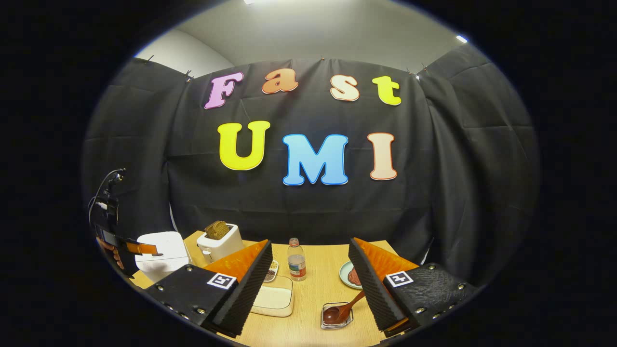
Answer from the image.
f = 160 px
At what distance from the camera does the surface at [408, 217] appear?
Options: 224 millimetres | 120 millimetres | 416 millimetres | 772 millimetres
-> 772 millimetres
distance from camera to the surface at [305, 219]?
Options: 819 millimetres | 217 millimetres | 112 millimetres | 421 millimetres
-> 819 millimetres
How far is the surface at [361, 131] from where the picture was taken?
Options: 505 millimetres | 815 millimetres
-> 815 millimetres
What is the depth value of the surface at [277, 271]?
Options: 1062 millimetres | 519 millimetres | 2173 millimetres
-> 519 millimetres
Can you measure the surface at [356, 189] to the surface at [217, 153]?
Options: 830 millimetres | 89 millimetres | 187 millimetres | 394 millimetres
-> 830 millimetres
